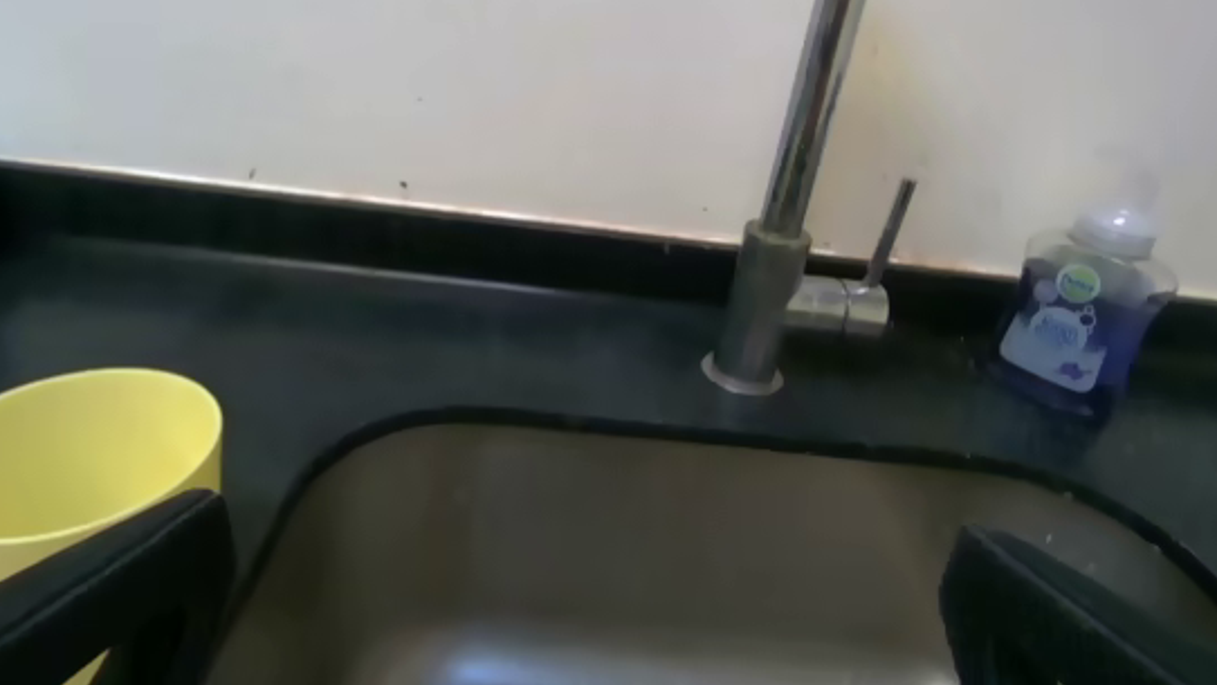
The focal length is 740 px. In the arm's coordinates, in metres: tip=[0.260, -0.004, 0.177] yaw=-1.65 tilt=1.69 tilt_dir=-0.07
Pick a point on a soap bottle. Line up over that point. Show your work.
Soap bottle: at (1085, 317)
Spot straight below the gripper: below the picture
Error right in the picture ≈ 0.254 m
Error up in the picture ≈ 0.279 m
Picture right, in the arm's axes = (cos(yaw), sin(yaw)) = (cos(-1.65), sin(-1.65)) = (-0.079, -0.997)
Picture up, in the arm's axes = (-sin(yaw), cos(yaw)) = (0.997, -0.079)
Move = error right * picture right + error up * picture up = 0.254 * (-0.079, -0.997) + 0.279 * (0.997, -0.079) = (0.258, -0.275) m
Target = tip + move = (0.260, -0.004) + (0.258, -0.275) = (0.518, -0.279) m
Distance to move = sqrt(0.258^2 + (-0.275)^2) = 0.377 m
Lined up to begin with (within 0.02 m)? 0.377 >= 0.02, so no
